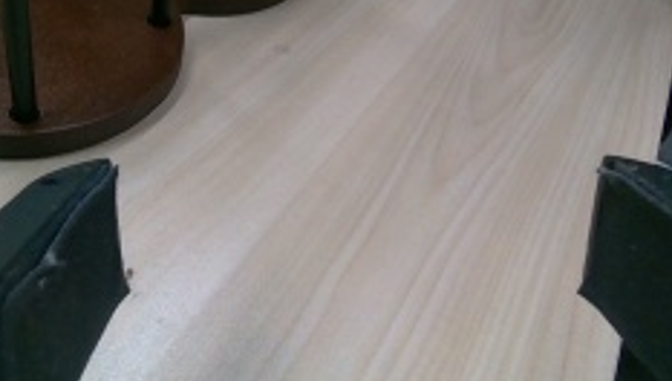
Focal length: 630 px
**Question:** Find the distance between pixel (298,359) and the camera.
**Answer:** The camera sees pixel (298,359) at a depth of 16.9 cm.

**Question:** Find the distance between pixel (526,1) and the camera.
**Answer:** The camera sees pixel (526,1) at a depth of 32.9 cm.

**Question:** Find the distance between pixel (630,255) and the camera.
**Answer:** The camera sees pixel (630,255) at a depth of 9.0 cm.

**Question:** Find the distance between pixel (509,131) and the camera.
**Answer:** The camera sees pixel (509,131) at a depth of 25.6 cm.

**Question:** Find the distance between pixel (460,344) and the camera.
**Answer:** The camera sees pixel (460,344) at a depth of 18.6 cm.

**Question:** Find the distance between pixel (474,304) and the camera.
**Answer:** The camera sees pixel (474,304) at a depth of 19.7 cm.

